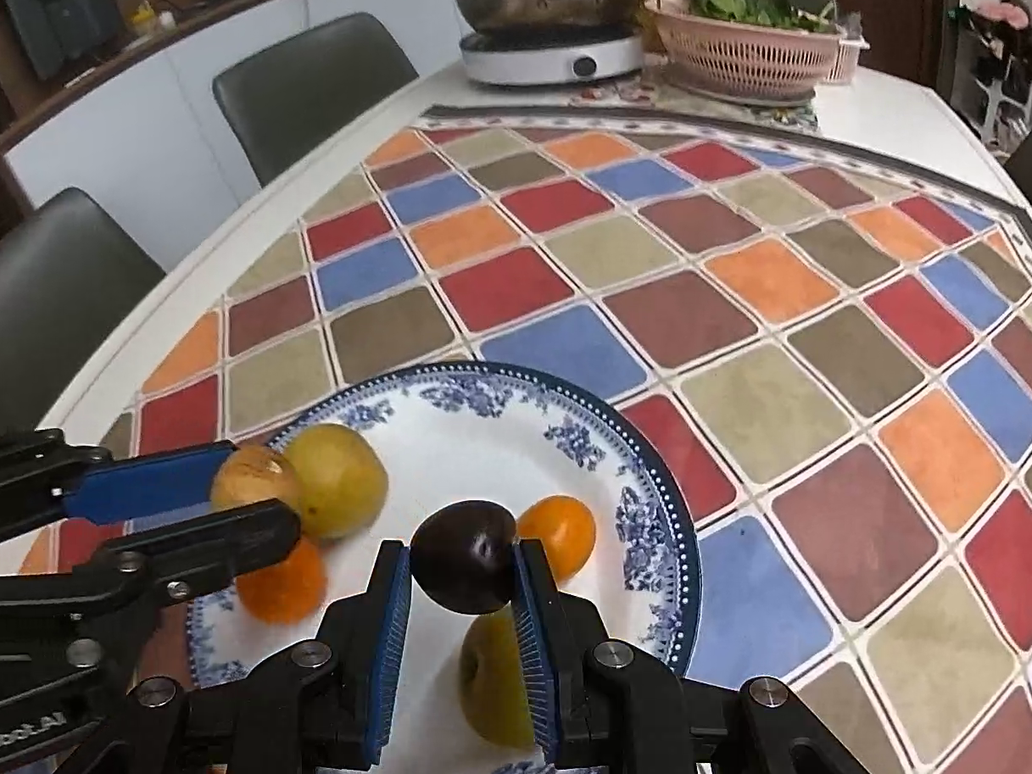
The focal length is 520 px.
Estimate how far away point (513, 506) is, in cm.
21.6
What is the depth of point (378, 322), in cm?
31.9
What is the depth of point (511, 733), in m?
0.134
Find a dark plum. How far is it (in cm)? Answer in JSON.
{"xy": [465, 567], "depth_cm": 11.4}
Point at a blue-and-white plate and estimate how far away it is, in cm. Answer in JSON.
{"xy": [656, 509], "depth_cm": 19.1}
